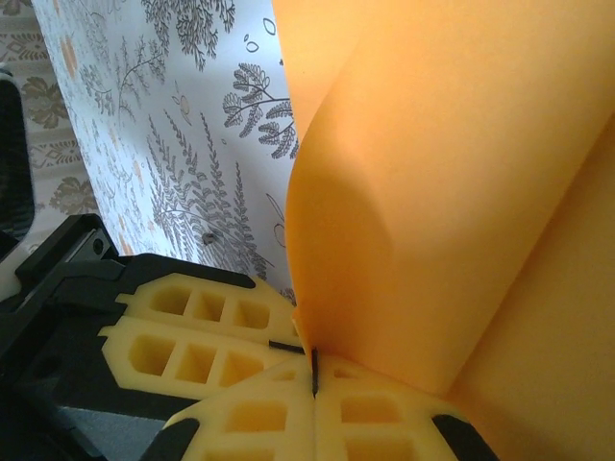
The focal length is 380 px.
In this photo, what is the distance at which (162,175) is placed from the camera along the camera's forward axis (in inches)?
8.24

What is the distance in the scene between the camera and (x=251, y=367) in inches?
3.94

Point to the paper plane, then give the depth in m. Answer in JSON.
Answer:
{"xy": [452, 192], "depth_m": 0.056}

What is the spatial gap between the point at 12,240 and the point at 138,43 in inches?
4.58

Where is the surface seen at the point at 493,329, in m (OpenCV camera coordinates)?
(0.030, 0.016, 0.061)

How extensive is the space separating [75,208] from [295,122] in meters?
0.612

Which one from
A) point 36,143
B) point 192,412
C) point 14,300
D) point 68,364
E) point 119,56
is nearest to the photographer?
point 192,412

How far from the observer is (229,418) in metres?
0.064

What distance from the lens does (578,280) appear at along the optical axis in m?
0.049

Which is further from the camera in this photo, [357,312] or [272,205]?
[272,205]

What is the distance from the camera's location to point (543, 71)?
4.4 centimetres

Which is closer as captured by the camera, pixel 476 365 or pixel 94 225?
pixel 476 365

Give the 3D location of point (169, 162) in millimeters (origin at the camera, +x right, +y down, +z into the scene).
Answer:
(-72, -35, 192)

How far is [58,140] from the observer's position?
0.545 meters

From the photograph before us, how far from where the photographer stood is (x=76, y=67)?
0.331 m

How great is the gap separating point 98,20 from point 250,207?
0.585 feet

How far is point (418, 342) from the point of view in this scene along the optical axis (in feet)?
0.230

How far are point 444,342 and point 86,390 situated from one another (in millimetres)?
78
